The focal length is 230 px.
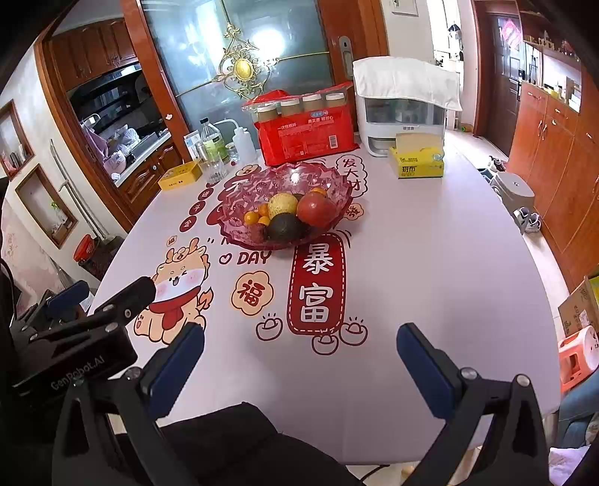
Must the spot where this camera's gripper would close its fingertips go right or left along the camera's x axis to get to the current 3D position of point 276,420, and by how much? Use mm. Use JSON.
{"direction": "left", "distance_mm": 34}

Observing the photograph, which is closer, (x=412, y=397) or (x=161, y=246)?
(x=412, y=397)

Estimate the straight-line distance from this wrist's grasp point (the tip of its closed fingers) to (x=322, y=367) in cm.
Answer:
20.8

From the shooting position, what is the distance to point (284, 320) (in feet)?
1.166

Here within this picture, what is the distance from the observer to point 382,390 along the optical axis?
258 millimetres

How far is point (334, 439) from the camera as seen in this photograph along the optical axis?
0.227 m

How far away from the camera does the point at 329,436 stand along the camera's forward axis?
23.2 cm

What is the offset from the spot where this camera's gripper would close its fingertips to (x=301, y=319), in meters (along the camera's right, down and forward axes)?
(0.001, 0.061, 0.222)

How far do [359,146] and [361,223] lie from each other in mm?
371

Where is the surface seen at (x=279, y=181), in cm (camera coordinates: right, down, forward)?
(-5.1, -18.5, 53.5)

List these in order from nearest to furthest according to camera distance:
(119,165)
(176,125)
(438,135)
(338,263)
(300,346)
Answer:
(300,346)
(338,263)
(438,135)
(176,125)
(119,165)

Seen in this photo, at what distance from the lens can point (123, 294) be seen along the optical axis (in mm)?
107

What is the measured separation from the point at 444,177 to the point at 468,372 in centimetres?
60.4

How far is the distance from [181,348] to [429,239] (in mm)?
441

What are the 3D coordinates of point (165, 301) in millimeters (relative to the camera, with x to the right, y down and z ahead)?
(-290, 95, 426)

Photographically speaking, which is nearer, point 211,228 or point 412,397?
point 412,397

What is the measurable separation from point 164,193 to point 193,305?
59.4cm

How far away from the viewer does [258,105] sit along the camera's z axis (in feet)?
1.762

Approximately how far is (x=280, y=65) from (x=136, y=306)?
81.7cm

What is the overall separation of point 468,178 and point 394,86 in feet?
1.049

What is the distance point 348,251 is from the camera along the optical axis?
41.5 cm

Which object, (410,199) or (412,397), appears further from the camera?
(410,199)

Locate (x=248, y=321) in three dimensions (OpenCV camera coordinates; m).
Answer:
(-0.087, 0.108, 0.366)

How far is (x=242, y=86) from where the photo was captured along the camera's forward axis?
0.626 meters

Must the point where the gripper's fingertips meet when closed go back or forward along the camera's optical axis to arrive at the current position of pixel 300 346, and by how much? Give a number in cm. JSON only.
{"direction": "forward", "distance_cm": 19.4}

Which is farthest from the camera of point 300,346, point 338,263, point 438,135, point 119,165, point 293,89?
point 119,165

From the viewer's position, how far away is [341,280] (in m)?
0.381
